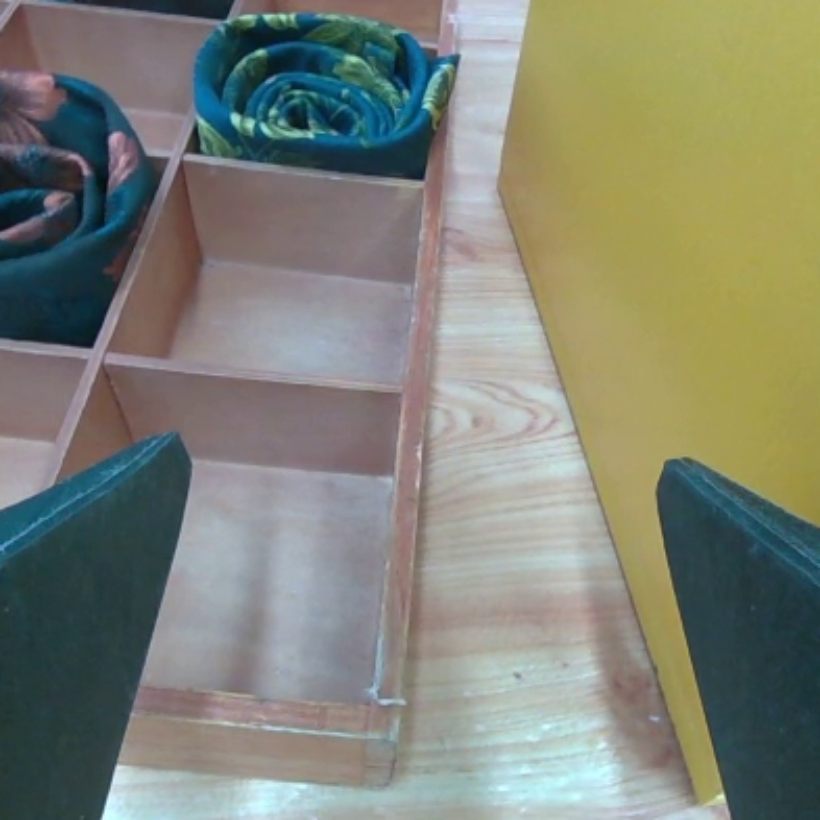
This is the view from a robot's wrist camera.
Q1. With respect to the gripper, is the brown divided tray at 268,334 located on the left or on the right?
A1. Left, I think.

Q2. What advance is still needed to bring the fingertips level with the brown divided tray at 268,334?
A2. I'd say 10.8 centimetres.

